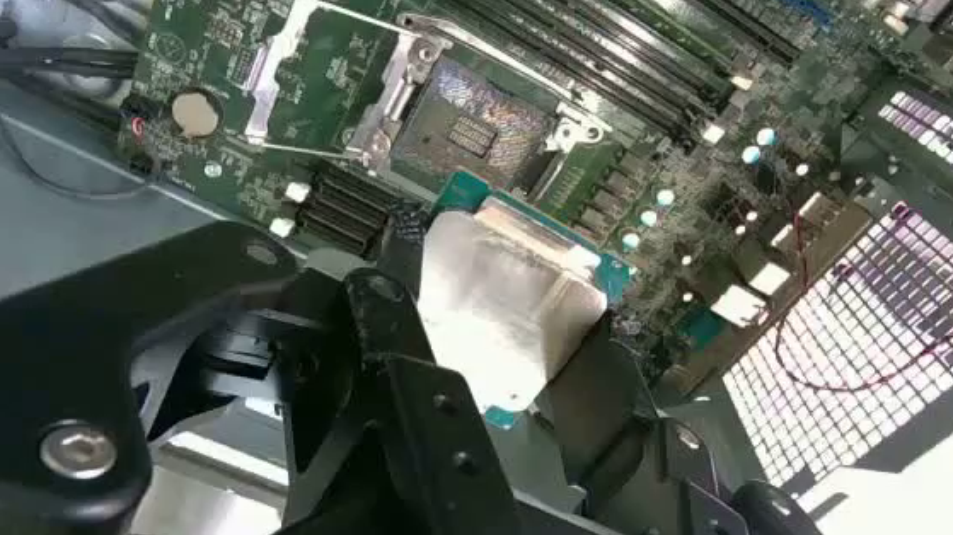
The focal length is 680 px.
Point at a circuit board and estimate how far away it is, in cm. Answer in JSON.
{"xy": [657, 84], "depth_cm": 29.0}
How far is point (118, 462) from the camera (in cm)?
6.1
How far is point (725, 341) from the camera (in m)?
0.344
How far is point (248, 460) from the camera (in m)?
0.221
